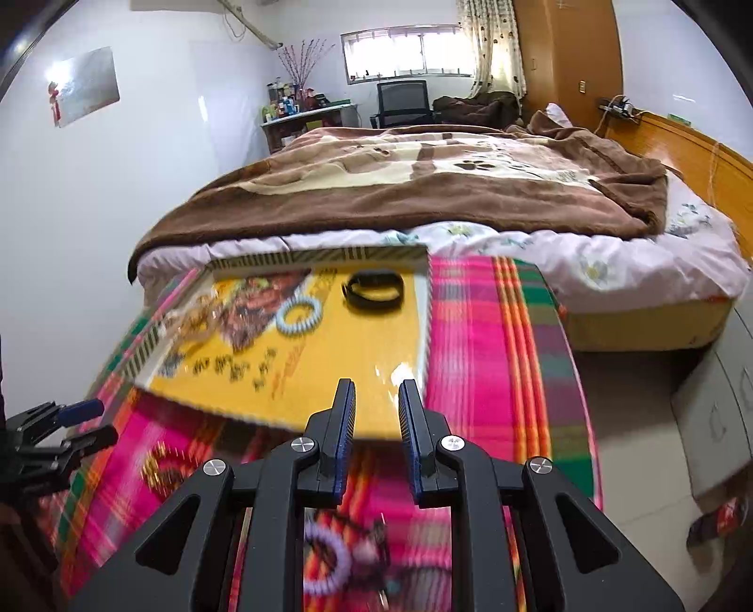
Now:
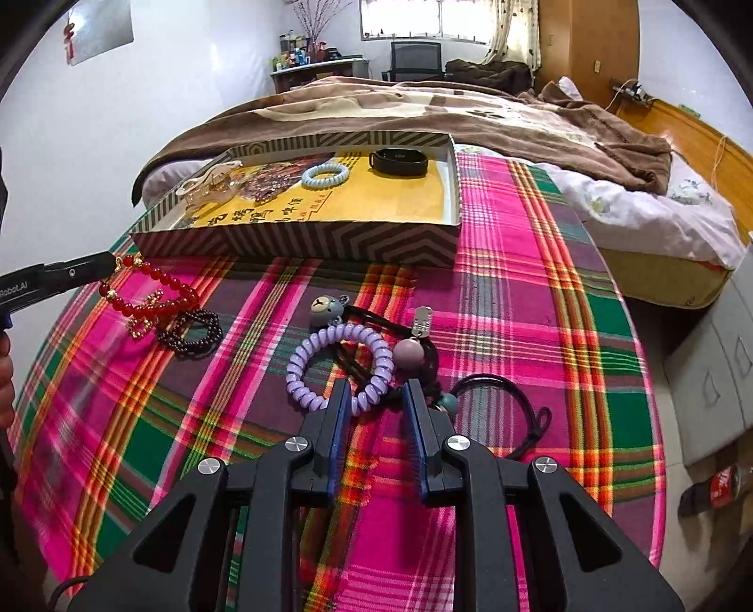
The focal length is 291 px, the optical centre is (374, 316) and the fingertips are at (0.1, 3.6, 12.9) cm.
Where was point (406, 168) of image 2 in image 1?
[380, 305]
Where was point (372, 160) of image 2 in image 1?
[346, 292]
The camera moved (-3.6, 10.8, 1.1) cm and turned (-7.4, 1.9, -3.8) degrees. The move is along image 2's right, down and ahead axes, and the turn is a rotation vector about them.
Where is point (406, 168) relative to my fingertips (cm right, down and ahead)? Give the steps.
In image 1: (380, 305)
Lens distortion: too large to triangulate
Estimated depth: about 27.9 cm
Right of the camera: about 3.4 cm
Down from the camera: about -15.6 cm
Offset = (right, down, depth) - fingertips = (3.4, -15.6, 27.9) - (0.1, 3.6, 12.9) = (3.3, -19.2, 15.0) cm
Between the fingers? no
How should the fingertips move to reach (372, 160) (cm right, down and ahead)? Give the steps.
In image 1: (346, 292)
Lens distortion: too large to triangulate
Estimated depth: about 29.3 cm
Right of the camera: about -0.2 cm
Down from the camera: about -17.4 cm
Offset = (right, down, depth) - fingertips = (-0.2, -17.4, 29.3) - (0.1, 3.6, 12.9) = (-0.3, -21.0, 16.4) cm
Between the fingers? no
